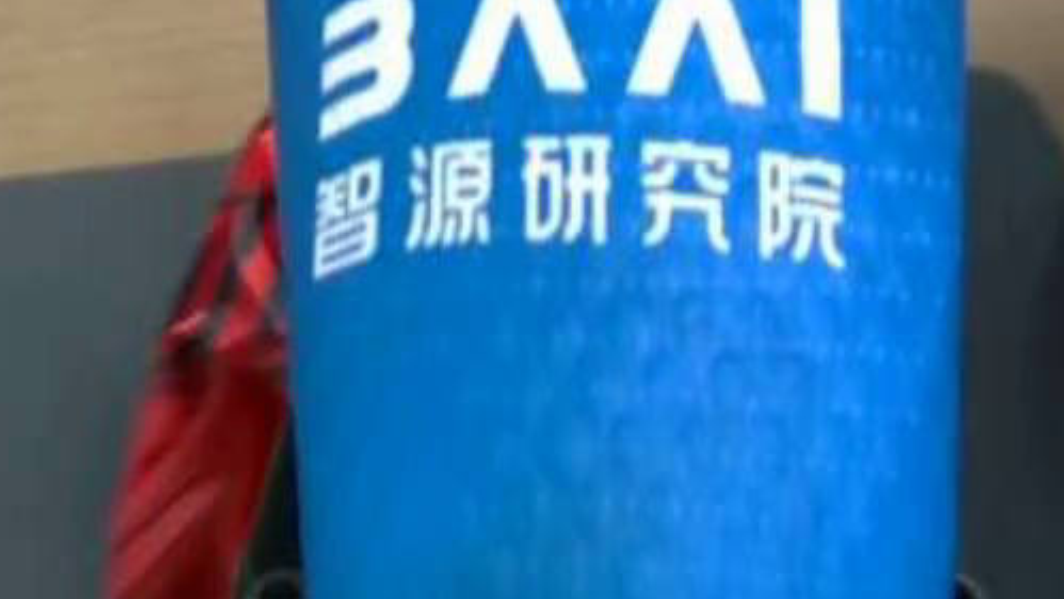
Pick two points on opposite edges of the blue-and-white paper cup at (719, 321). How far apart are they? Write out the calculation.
Real size ≈ 5.6 cm
Endpoints: (293, 321), (956, 321)
Size in pixels = 956 - 293 = 663 px
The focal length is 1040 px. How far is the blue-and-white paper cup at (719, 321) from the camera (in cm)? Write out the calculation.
Distance from the camera = focal length · real size / size in pixels = 1040 · 5.6 / 663 = 8.8 cm
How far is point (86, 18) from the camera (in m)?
0.354
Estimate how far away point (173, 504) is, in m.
0.204
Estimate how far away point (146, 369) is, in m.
0.263
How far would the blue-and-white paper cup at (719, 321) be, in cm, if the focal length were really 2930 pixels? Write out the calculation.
Distance from the camera = focal length · real size / size in pixels = 2930 · 5.6 / 663 = 24.7 cm
